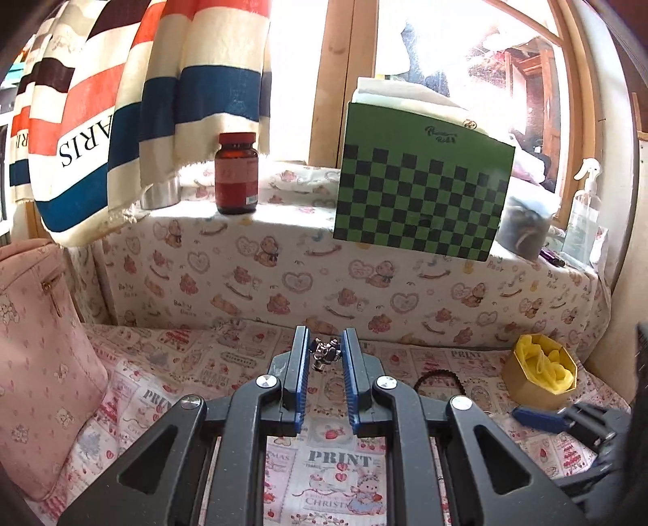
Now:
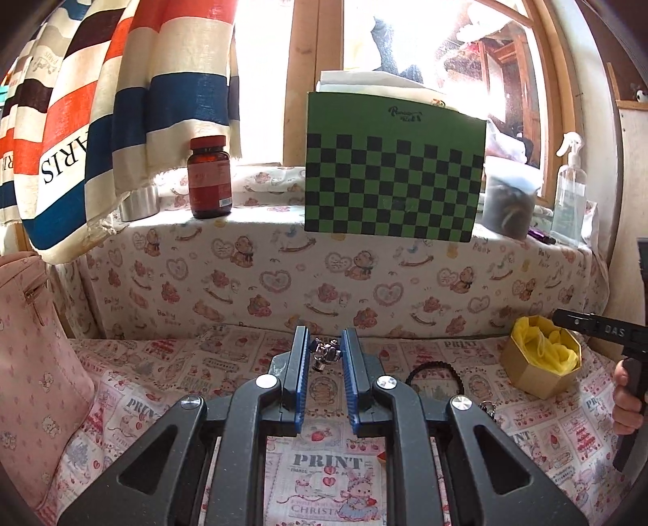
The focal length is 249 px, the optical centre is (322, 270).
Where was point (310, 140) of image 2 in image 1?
[347, 150]
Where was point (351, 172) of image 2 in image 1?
[384, 187]
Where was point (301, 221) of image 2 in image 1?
[328, 227]
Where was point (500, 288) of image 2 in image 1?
[508, 305]
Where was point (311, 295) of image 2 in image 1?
[330, 298]
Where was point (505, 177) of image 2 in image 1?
[524, 200]
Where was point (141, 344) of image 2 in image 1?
[155, 334]
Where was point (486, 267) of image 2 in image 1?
[497, 284]
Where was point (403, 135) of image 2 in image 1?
[437, 155]
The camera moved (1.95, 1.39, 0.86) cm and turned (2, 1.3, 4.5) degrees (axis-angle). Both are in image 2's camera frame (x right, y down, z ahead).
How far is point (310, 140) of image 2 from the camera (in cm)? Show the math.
Same point in image 1: (347, 150)
Lens distortion: too large to triangulate
Depth ≈ 19.3 cm
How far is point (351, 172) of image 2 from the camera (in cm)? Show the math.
Same point in image 1: (384, 187)
Lens distortion: small
With the camera's turn undone = (384, 187) rotated by (-2, -1.3, -4.5) degrees = (371, 193)
Parallax in y = 193 - 172 = 21 px
Pixels from centre = 193 - 270 = -77 px
Depth = (focal length · move down - pixels from centre · move ahead) / parallax = (249 · 1.39 - (-77) · 0.86) / 21 = (346.11 - (-66.22)) / 21 = 412.33 / 21 = 19.6 cm
